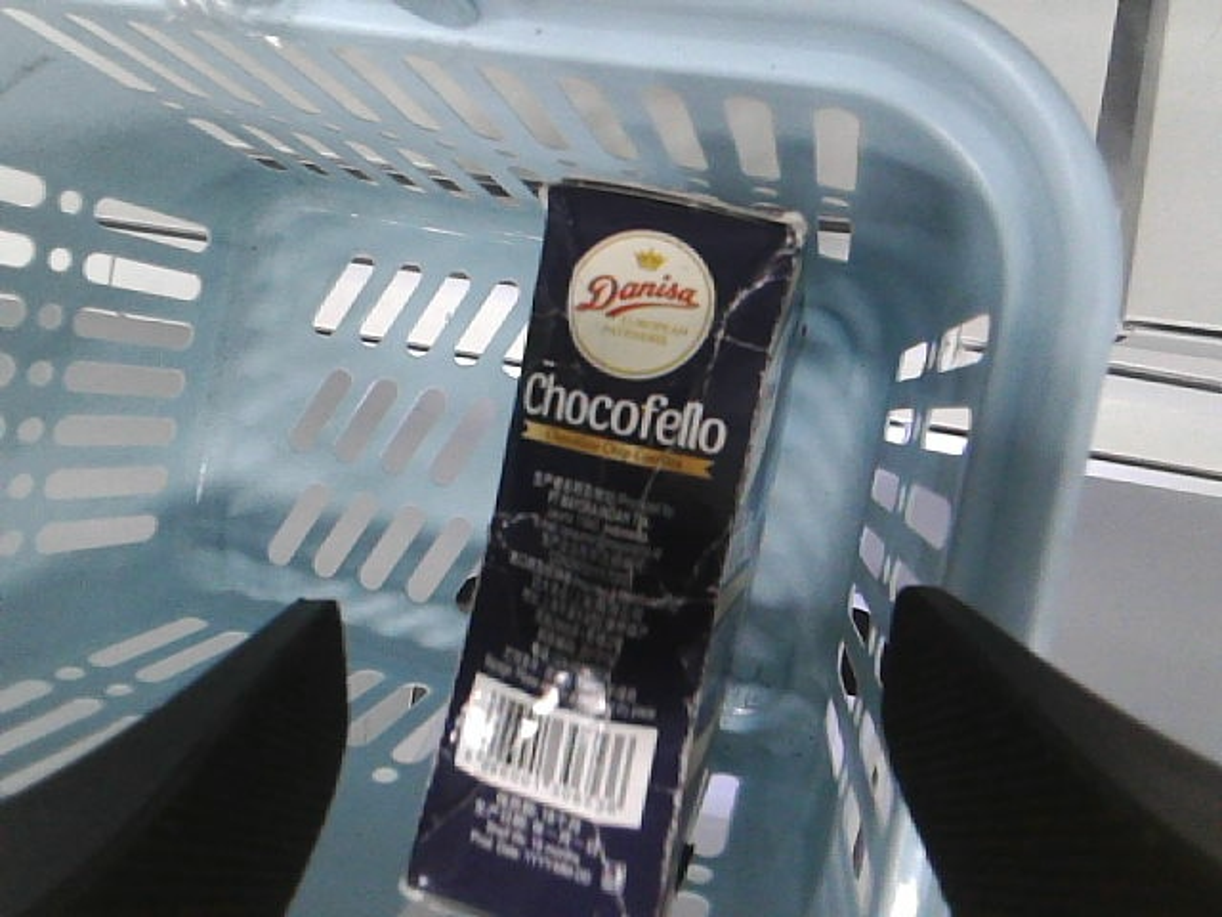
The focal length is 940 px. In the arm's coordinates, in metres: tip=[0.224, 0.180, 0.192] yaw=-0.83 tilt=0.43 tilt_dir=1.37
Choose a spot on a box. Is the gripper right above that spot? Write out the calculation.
Box: pixel (631, 501)
Going straight down, the gripper lands at: (647, 625)
Error right in the image ≈ -0.002 m
Error up in the image ≈ 0.018 m
Image right, in the arm's axes = (cos(yaw), sin(yaw)) = (cos(-0.83), sin(-0.83)) = (0.675, -0.738)
Image up, in the arm's axes = (-sin(yaw), cos(yaw)) = (0.738, 0.675)
Move = error right × image right + error up × image up = -0.002 × (0.675, -0.738) + 0.018 × (0.738, 0.675) = (0.012, 0.014) m
New position = tip + move = (0.224, 0.180) + (0.012, 0.014) = (0.236, 0.194) m
Distance to move = √(0.012² + 0.014²) = 0.018 m
Lined up (within 0.02 m)? 0.018 < 0.02, so yes
